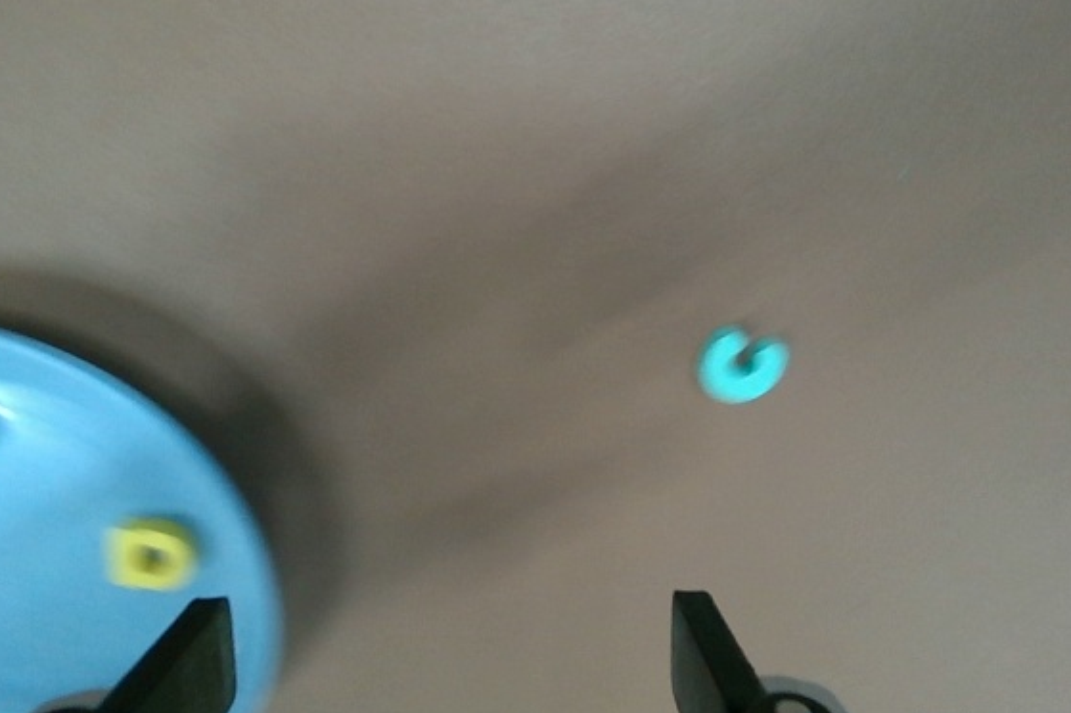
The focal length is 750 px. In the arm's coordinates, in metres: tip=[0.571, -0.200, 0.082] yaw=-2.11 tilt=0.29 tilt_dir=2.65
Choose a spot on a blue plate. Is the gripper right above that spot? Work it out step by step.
Blue plate: at (23, 455)
Going straight down, the gripper lands at: (467, 418)
Gap right in the picture ~ -0.146 m
Gap up in the picture ~ -0.006 m
Picture right, in the arm's axes = (cos(yaw), sin(yaw)) = (cos(-2.11), sin(-2.11)) = (-0.513, -0.858)
Picture up, in the arm's axes = (-sin(yaw), cos(yaw)) = (0.858, -0.513)
Move = gap right * picture right + gap up * picture up = -0.146 * (-0.513, -0.858) + (-0.006) * (0.858, -0.513) = (0.070, 0.128) m
New position = tip + move = (0.571, -0.200) + (0.070, 0.128) = (0.641, -0.072) m
Length of the move = sqrt(0.070**2 + 0.128**2) = 0.146 m
Lined up (within 0.02 m)? 0.146 >= 0.02, so no
